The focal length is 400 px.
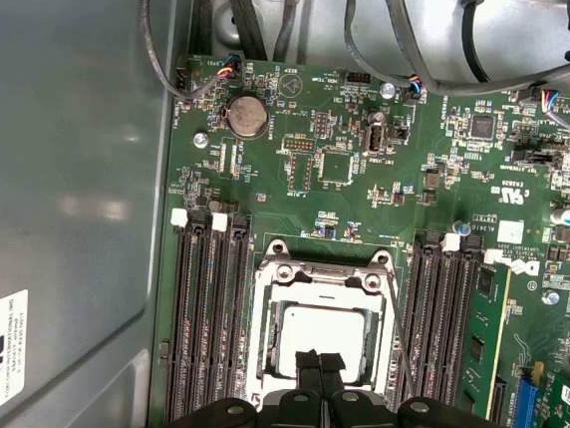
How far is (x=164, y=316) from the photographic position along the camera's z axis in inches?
8.50

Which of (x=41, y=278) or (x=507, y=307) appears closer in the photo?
(x=41, y=278)

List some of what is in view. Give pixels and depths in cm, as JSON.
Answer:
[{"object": "lowered cpu cover", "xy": [325, 275], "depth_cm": 20.6}]

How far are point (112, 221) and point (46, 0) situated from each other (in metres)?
0.08

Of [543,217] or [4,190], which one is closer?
[4,190]

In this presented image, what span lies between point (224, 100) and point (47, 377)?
14.5cm

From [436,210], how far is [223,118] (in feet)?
0.40

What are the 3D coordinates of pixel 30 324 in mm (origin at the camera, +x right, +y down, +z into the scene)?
(-74, 32, 116)

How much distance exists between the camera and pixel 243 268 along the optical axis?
0.690ft

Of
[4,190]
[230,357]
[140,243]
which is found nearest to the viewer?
[4,190]

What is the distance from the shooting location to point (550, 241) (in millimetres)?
205

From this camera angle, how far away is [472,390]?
194mm

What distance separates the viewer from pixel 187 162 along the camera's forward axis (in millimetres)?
211

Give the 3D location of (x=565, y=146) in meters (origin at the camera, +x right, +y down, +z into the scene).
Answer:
(0.146, -0.035, 0.199)

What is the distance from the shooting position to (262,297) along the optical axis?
0.696 feet

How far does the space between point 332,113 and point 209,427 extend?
158 mm

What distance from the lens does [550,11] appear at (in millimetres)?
212

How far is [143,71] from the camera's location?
6.94 inches
